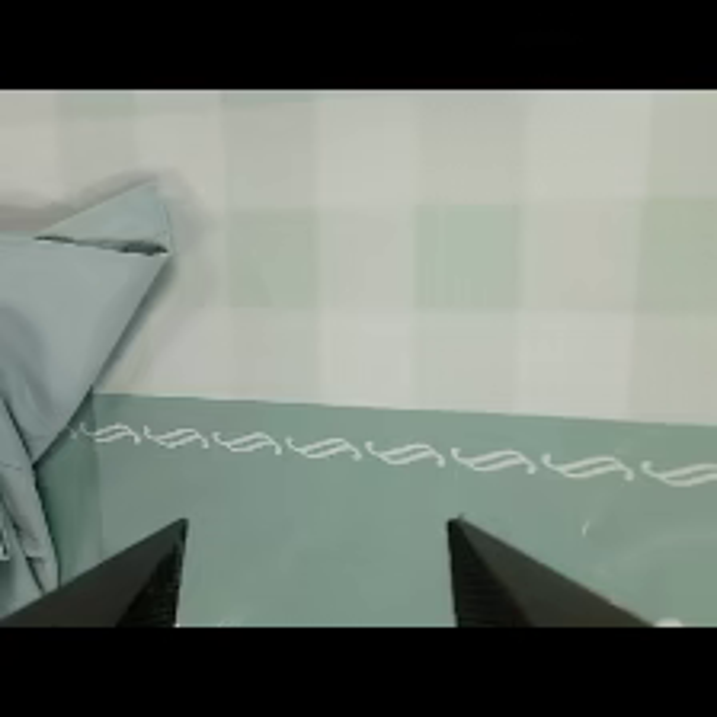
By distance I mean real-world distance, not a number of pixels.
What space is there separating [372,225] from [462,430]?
89 millimetres

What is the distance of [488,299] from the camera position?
28.2 centimetres

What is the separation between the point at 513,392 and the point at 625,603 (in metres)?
0.090

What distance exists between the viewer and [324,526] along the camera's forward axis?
0.316 m

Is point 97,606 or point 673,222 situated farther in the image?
point 673,222

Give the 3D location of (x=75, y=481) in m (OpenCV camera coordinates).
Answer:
(-0.116, 0.041, 0.360)

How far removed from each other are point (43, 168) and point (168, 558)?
0.777 feet

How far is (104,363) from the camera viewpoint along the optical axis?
1.119 ft

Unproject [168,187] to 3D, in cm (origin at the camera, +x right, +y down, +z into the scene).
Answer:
(-6.2, -9.3, 32.1)

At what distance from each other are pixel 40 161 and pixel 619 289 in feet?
0.843

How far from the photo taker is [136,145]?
323 millimetres

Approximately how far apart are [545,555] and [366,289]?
12.6 centimetres

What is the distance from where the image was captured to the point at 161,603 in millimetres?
172

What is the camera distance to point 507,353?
11.12 inches

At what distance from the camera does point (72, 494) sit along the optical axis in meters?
0.362

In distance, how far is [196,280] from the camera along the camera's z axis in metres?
0.322

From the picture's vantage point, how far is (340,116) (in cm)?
28.9

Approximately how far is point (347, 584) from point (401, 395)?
0.086 m

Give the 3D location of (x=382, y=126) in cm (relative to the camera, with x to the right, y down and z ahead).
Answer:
(2.8, -10.6, 28.4)

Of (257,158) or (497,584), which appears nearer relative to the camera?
(497,584)
